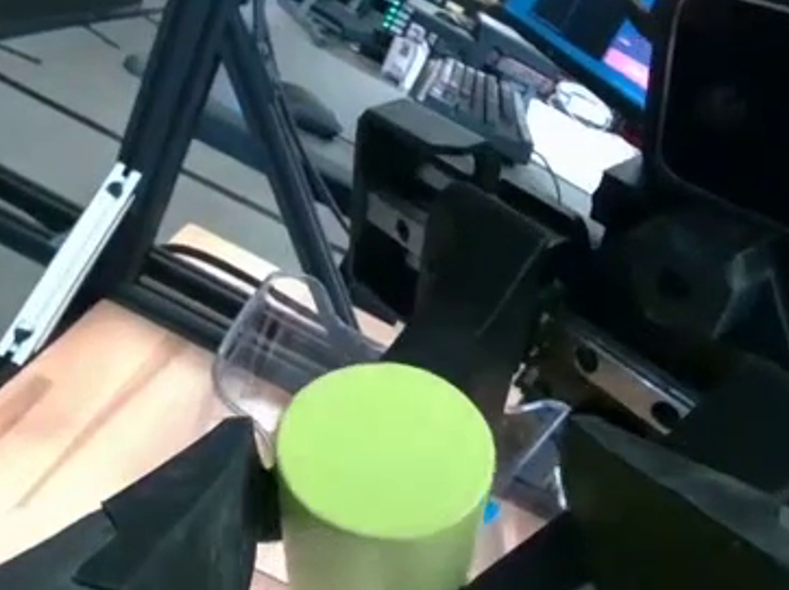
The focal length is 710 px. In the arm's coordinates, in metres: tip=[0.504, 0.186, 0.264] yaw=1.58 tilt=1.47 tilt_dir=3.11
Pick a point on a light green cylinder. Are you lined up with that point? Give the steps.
Light green cylinder: at (384, 443)
Going straight down, the gripper lands at: (427, 446)
Gap right in the image ≈ -0.009 m
Gap up in the image ≈ -0.012 m
Image right, in the arm's axes = (cos(yaw), sin(yaw)) = (cos(1.58), sin(1.58)) = (-0.009, 1.000)
Image up, in the arm's axes = (-sin(yaw), cos(yaw)) = (-1.000, -0.009)
Move = gap right × image right + gap up × image up = -0.009 × (-0.009, 1.000) + (-0.012) × (-1.000, -0.009) = (0.012, -0.009) m
Goal = tip + move = (0.504, 0.186) + (0.012, -0.009) = (0.516, 0.177) m
Length of the move = √(0.012² + (-0.009)²) = 0.015 m
Lined up (within 0.02 m)? 0.015 < 0.02, so yes
